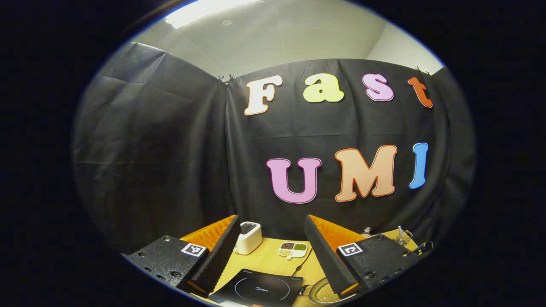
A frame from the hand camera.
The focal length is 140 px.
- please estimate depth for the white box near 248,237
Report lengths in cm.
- 58 cm.
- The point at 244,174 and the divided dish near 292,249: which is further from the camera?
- The point at 244,174.
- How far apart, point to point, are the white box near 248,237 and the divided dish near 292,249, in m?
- 0.26 m.
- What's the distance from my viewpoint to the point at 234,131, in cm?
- 90 cm.
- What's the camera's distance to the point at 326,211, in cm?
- 66 cm.
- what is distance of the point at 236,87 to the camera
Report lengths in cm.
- 93 cm.
